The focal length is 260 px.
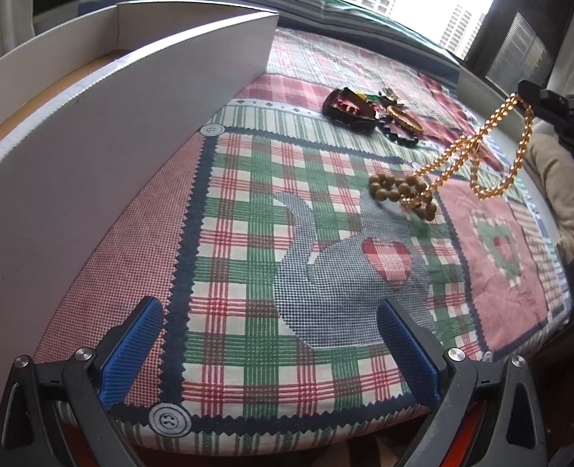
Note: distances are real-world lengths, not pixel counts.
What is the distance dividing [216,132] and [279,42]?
15.33 inches

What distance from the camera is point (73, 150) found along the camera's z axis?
8.7 cm

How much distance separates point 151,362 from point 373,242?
0.576 feet

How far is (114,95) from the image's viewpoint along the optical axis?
3.84 inches

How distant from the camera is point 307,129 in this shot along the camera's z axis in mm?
265

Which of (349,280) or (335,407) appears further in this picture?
(349,280)

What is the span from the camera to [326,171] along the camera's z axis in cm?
23.4

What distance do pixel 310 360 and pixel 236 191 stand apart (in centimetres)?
13.0

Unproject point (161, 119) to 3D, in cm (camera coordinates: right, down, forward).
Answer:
(-8.8, -8.1, 15.4)

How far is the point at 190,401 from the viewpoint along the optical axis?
10.6 cm

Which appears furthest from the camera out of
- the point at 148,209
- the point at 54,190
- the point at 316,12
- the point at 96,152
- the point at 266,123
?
the point at 316,12

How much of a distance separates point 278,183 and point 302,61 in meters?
0.339

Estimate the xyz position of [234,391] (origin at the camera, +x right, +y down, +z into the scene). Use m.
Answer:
(-0.026, 0.083, 0.114)

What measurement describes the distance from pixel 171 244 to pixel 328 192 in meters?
0.135

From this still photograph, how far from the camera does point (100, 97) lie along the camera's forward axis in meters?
0.088

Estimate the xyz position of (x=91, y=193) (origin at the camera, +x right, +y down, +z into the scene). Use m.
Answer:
(-0.111, -0.022, 0.114)

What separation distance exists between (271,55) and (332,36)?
290mm

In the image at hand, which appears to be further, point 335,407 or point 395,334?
point 335,407

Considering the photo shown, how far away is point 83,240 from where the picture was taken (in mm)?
120

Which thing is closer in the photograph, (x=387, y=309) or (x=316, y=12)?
(x=387, y=309)

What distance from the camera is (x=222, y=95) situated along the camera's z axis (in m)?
0.235

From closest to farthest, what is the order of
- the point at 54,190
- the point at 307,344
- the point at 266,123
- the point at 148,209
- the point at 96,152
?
the point at 54,190
the point at 96,152
the point at 307,344
the point at 148,209
the point at 266,123

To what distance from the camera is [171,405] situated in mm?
102
